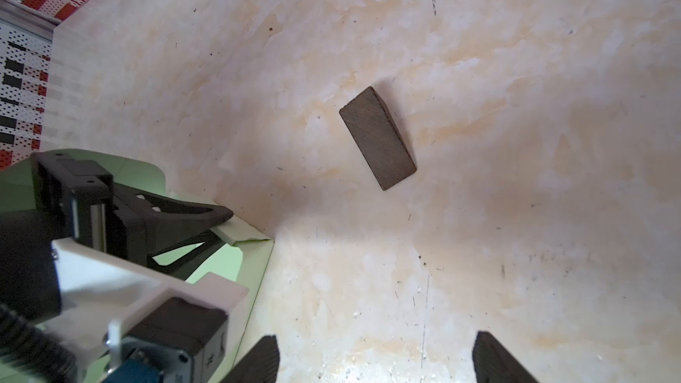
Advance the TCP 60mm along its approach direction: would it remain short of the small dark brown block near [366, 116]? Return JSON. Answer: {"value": true}
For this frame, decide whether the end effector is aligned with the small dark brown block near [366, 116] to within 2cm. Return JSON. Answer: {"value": false}
